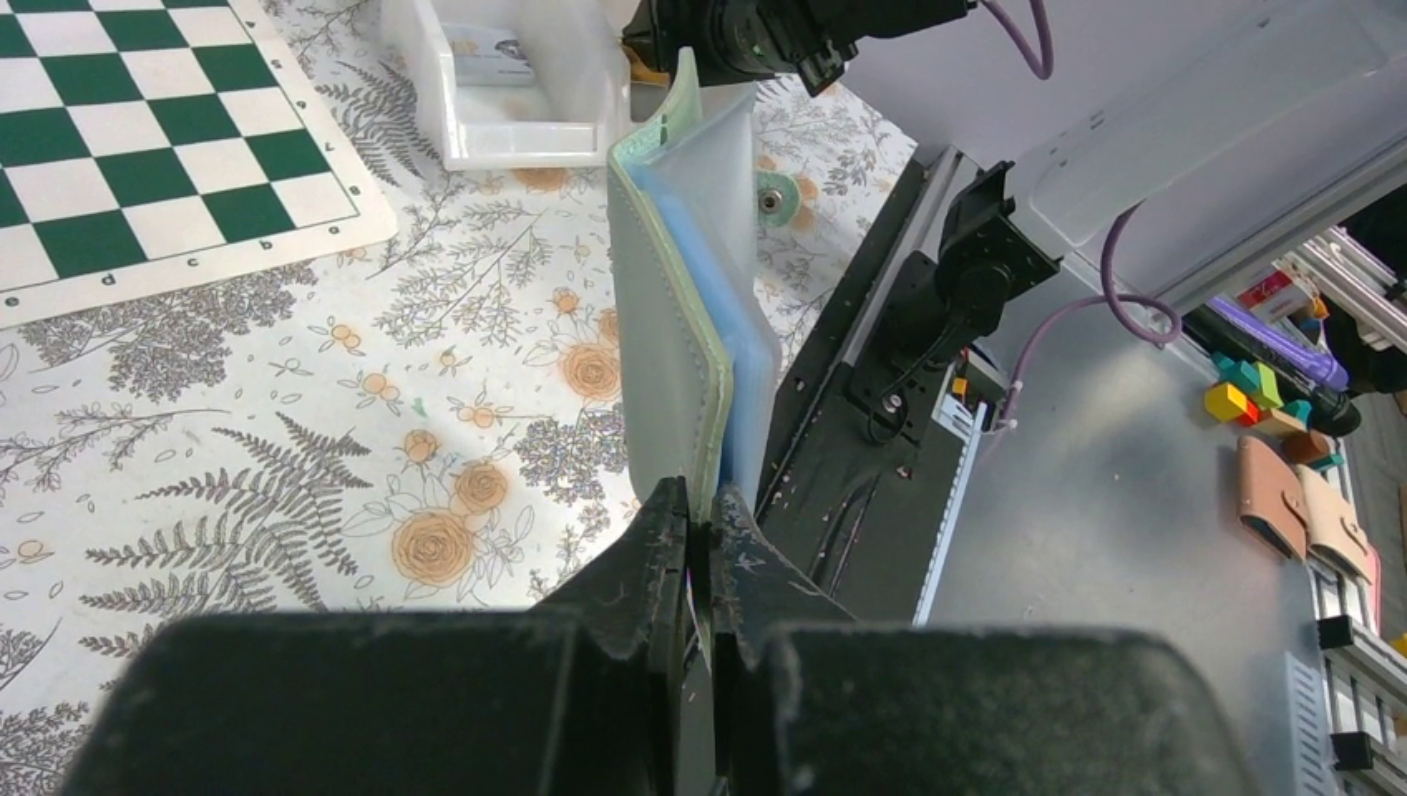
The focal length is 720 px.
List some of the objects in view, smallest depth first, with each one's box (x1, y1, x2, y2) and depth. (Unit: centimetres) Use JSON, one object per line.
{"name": "green white checkerboard", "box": [0, 0, 395, 327], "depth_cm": 40.0}
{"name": "white plastic bin", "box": [382, 0, 630, 171], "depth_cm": 52.3}
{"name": "brown leather wallet", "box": [1238, 436, 1309, 559], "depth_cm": 67.1}
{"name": "brown leather wallet", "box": [1296, 464, 1377, 584], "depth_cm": 69.6}
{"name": "yellow toy block", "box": [1203, 381, 1254, 423], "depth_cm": 72.6}
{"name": "yellow toy block", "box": [1254, 408, 1307, 439], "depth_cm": 74.8}
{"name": "yellow toy block", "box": [1251, 363, 1284, 410], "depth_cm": 75.1}
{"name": "green toy block", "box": [1223, 362, 1261, 396], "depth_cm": 75.3}

